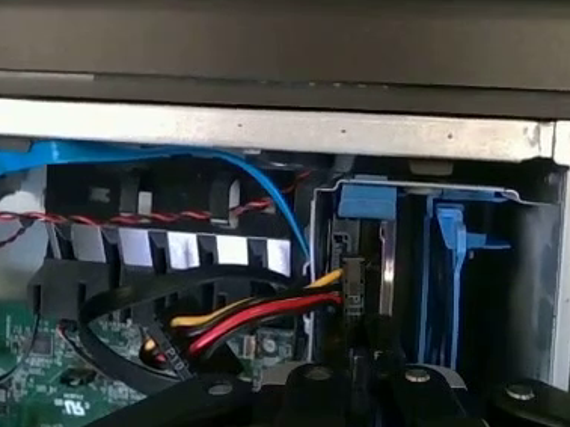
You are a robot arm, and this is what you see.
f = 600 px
What depth would a depth sensor at the camera report for the point at <264, 254>? Use a full sentence.
Relative to the camera, the point at <264, 254> sits at a depth of 9.4 in.
Guess how far the point at <166, 132> is from the lens. Use a full sentence.
From where the picture was taken, the point at <166, 132> is about 6.5 in away.
The point at <273, 163> and the point at <115, 276>: which of them is farther from the lens? Use a full sentence.
Between the point at <273, 163> and the point at <115, 276>, the one lying at greater depth is the point at <115, 276>.
Tell me how far it is between the point at <144, 147> and the point at <267, 94>. Use a full sentence.
The direct distance between the point at <144, 147> and the point at <267, 94> works out to 2.0 in.
From the point at <166, 132>, how far is the point at <273, 163>? Reply in plain English.
Straight-line distance, the point at <166, 132> to the point at <273, 163>: 1.6 in.
